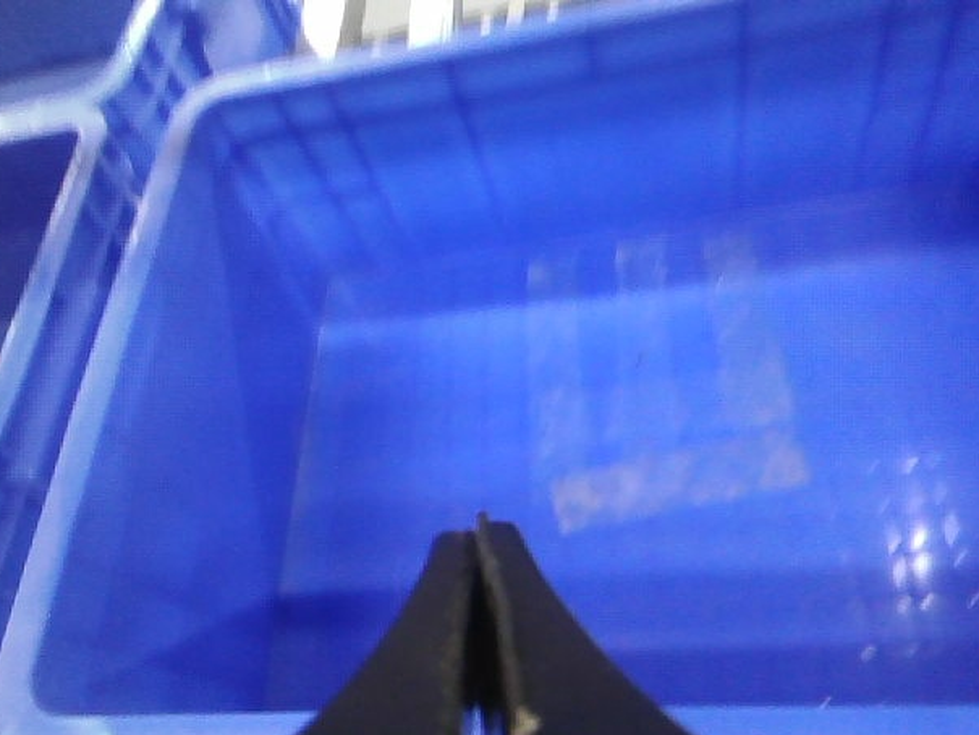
How far is the blue crate at <620, 279> from my fingertips? Answer: Around 0.392 m.
